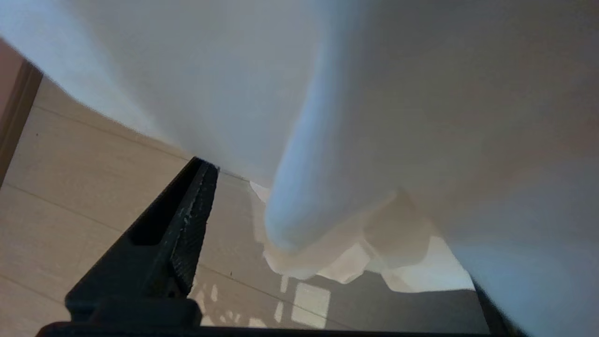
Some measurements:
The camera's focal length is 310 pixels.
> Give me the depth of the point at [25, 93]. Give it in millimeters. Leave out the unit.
761
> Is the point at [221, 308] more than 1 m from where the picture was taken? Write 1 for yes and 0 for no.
0
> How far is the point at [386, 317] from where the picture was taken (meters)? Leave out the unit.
0.586
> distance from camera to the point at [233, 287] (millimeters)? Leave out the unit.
652
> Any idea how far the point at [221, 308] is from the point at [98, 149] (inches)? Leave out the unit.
18.5
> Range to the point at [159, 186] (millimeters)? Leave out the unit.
683
